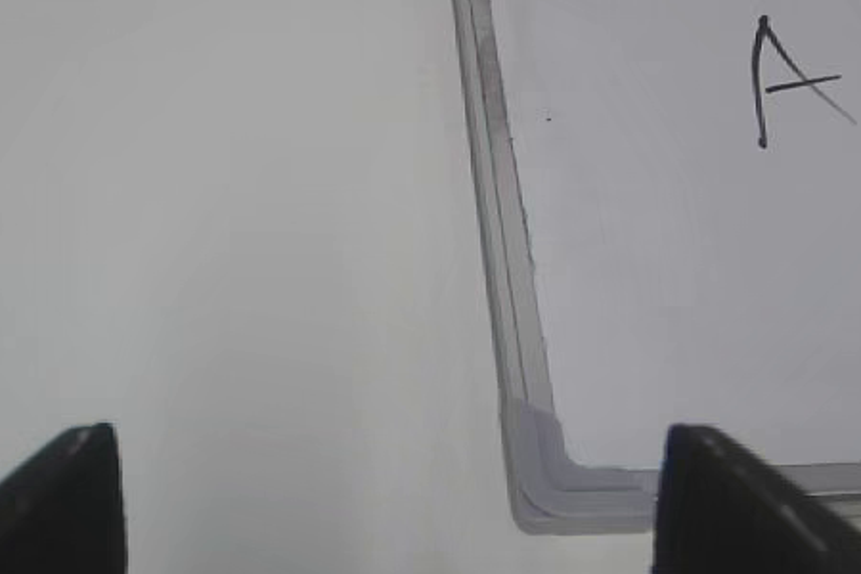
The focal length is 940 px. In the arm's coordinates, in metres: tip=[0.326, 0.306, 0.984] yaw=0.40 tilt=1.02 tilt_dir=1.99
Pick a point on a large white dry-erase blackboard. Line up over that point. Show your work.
Large white dry-erase blackboard: pixel (745, 228)
Spot straight below the gripper: below the picture
Error right in the picture: about 0.164 m
Error up in the picture: about 0.215 m
Picture right, in the arm's axes = (cos(yaw), sin(yaw)) = (cos(0.40), sin(0.40)) = (0.921, 0.389)
Picture up, in the arm's axes = (-sin(yaw), cos(yaw)) = (-0.389, 0.921)
Move = error right * picture right + error up * picture up = 0.164 * (0.921, 0.389) + 0.215 * (-0.389, 0.921) = (0.067, 0.262) m
New position = tip + move = (0.326, 0.306) + (0.067, 0.262) = (0.393, 0.568) m
Distance to move = sqrt(0.067^2 + 0.262^2) = 0.270 m
Already lined up (within 0.02 m)? 0.270 >= 0.02, so no
